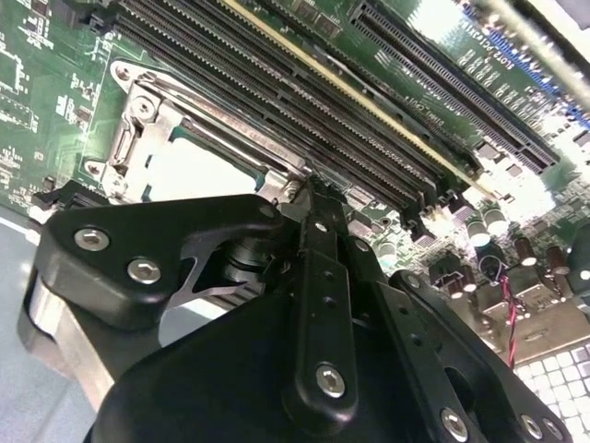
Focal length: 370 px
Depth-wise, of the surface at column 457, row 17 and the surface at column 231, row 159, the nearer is the surface at column 457, row 17.
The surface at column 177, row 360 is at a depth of 6.1 cm.
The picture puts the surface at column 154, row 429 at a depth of 5.0 cm.
